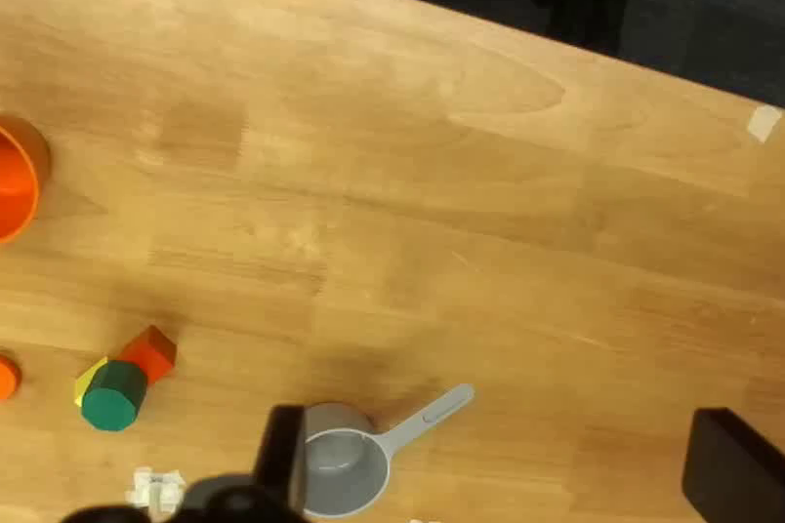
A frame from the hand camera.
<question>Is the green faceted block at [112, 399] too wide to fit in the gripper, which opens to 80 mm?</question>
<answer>No.</answer>
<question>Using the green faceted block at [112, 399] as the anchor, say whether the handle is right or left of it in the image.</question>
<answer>right</answer>
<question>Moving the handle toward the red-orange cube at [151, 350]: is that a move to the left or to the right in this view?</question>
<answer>left</answer>
